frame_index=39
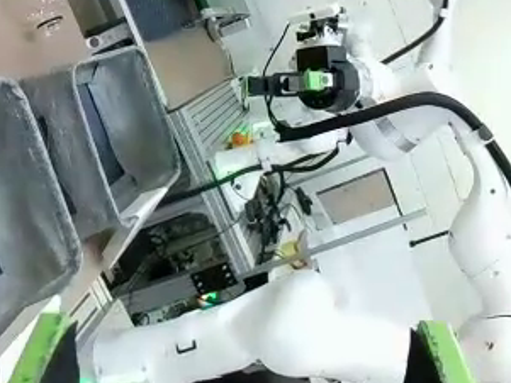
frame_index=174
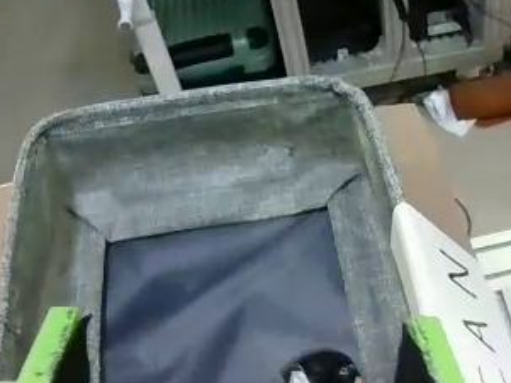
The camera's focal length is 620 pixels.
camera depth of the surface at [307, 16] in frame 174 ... 1.66 m.
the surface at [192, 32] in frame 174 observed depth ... 1.64 m.
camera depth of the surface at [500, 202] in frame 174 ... 1.45 m.
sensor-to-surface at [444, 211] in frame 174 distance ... 0.41 m.
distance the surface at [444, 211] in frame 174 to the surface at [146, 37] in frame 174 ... 1.10 m.
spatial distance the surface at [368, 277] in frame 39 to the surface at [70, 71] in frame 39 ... 1.97 m.
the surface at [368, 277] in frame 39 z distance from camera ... 2.48 m.
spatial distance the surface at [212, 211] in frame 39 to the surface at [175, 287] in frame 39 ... 0.31 m.
